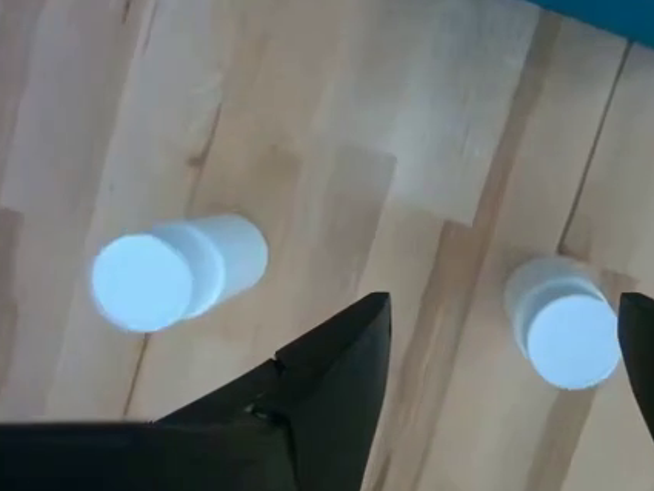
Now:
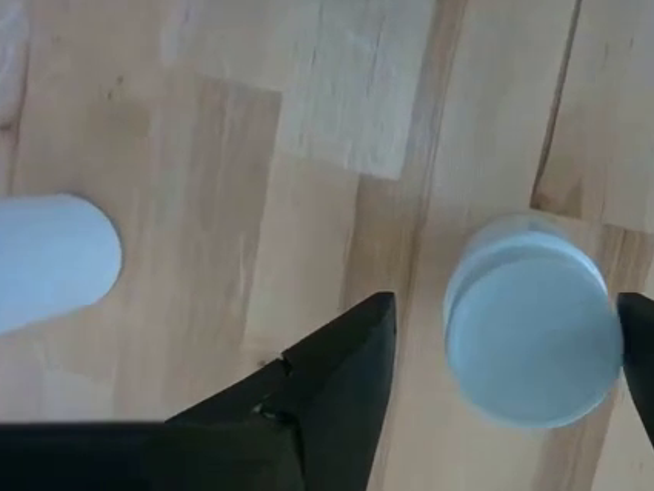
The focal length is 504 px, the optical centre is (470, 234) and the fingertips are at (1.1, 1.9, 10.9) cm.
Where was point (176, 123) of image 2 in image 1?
[318, 171]
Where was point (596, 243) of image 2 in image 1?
[598, 280]
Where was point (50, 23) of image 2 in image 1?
[239, 93]
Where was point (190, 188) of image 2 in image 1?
[323, 217]
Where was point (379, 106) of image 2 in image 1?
[463, 175]
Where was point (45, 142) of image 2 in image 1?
[222, 175]
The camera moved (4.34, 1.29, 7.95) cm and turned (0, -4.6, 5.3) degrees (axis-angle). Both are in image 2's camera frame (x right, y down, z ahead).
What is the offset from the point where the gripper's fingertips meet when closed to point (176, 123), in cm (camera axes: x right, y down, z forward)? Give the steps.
In image 1: (318, 171)
Lens distortion: small
Corrected for the turn = (318, 171) rotated by (0, 4.6, -5.3) degrees = (356, 184)
Parallax in x = 356 − 176 = 180 px
Pixels from centre = 356 − 470 = -114 px
Depth = (focal length × move right − pixels from centre × move ahead) ÷ parallax = (504 × 4.34 − (-114) × 7.95) ÷ 180 = (2187.36 − (-906.3)) ÷ 180 = 3093.66 ÷ 180 = 17.2 cm
Right of the camera = (x − centre x) × depth ÷ focal length = (176 − 470) × 17.2 ÷ 504 = -10.0 cm
Down from the camera = (y − centre y) × depth ÷ focal length = (123 − 234) × 17.2 ÷ 504 = -3.8 cm
From the fingertips = (right, down, depth) − fingertips = (-10.0, -3.8, 17.2) − (1.1, 1.9, 10.9) = (-11.1, -5.7, 6.3) cm
If I closed now, would that point be between the fingertips? no
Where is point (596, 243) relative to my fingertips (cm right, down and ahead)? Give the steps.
In image 1: (598, 280)
Lens distortion: small
Corrected for the turn = (598, 280) rotated by (0, 4.6, -5.3) degrees = (646, 267)
Parallax in x = 646 − 596 = 50 px
Pixels from centre = 646 − 470 = 176 px
Depth = (focal length × move right − pixels from centre × move ahead) ÷ parallax = (504 × 4.34 − 176 × 7.95) ÷ 50 = (2187.36 − 1399.2) ÷ 50 = 788.16 ÷ 50 = 15.8 cm
Right of the camera = (x − centre x) × depth ÷ focal length = (596 − 470) × 15.8 ÷ 504 = 4.0 cm
Down from the camera = (y − centre y) × depth ÷ focal length = (243 − 234) × 15.8 ÷ 504 = 0.3 cm
From the fingertips = (right, down, depth) − fingertips = (4.0, 0.3, 15.8) − (1.1, 1.9, 10.9) = (2.9, -1.6, 4.9) cm
If I closed now, would that point be between the fingertips? no
